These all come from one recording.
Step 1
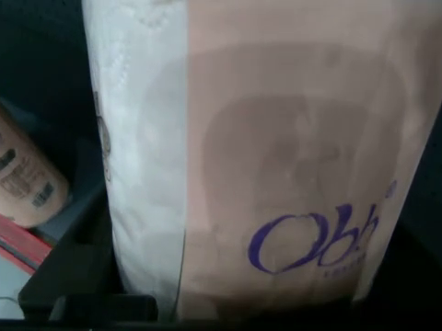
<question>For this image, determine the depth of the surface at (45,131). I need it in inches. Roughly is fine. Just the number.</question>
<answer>17</answer>
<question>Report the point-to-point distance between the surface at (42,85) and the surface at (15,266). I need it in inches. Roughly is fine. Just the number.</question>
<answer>37</answer>
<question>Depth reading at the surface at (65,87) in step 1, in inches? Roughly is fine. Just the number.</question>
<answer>19</answer>
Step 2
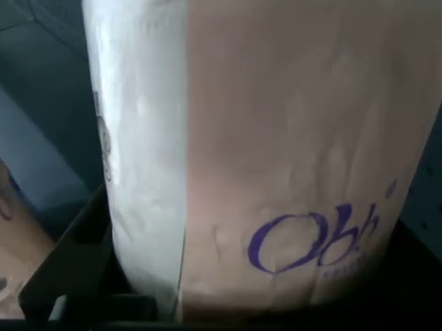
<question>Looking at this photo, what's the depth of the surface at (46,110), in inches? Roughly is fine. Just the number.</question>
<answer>19</answer>
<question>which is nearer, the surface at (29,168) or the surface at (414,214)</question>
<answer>surface at (414,214)</answer>
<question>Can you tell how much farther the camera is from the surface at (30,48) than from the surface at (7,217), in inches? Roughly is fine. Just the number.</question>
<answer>16</answer>
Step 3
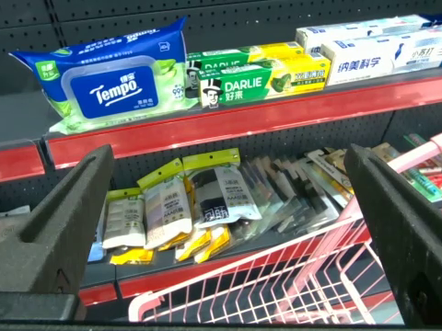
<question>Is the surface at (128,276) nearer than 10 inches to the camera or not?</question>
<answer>No</answer>
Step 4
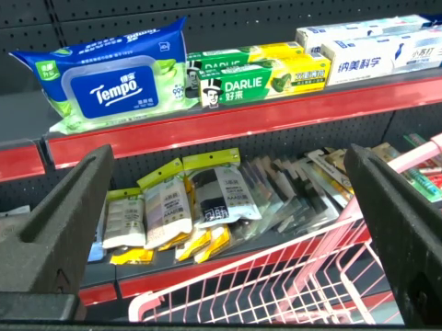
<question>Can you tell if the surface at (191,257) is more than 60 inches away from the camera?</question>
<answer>No</answer>
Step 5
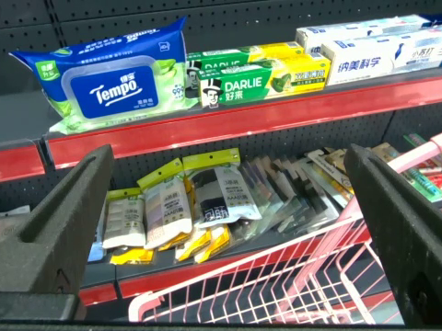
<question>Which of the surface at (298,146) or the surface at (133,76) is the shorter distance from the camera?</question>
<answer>surface at (133,76)</answer>
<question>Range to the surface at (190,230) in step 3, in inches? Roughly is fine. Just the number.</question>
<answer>27</answer>
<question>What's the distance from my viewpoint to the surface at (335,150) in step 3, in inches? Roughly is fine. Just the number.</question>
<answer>37</answer>
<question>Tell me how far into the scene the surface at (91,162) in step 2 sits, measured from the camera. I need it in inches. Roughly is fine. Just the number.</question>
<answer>16</answer>
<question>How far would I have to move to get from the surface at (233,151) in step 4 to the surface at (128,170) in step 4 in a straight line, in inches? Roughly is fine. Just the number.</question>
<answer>12</answer>
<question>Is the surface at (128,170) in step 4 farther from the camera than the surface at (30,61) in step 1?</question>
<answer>Yes</answer>
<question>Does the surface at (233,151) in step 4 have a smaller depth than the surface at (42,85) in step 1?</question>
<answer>No</answer>
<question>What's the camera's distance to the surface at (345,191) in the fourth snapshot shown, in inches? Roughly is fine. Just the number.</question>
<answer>34</answer>
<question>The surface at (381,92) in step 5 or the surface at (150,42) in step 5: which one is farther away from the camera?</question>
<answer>surface at (381,92) in step 5</answer>
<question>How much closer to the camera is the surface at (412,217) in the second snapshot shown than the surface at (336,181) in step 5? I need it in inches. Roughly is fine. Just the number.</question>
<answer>24</answer>
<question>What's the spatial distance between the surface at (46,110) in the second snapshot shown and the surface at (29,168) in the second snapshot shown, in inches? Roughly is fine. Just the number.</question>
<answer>5</answer>
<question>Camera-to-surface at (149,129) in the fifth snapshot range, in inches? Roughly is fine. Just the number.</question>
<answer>16</answer>
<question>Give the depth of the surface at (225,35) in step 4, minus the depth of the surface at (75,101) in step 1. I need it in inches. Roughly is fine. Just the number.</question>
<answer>7</answer>
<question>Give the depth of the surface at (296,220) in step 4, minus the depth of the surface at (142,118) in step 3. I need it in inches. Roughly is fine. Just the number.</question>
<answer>16</answer>
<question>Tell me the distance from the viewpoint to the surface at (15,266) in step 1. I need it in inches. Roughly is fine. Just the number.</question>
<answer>43</answer>
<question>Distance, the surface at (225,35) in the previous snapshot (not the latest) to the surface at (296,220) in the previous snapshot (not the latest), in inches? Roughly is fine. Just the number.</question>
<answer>20</answer>
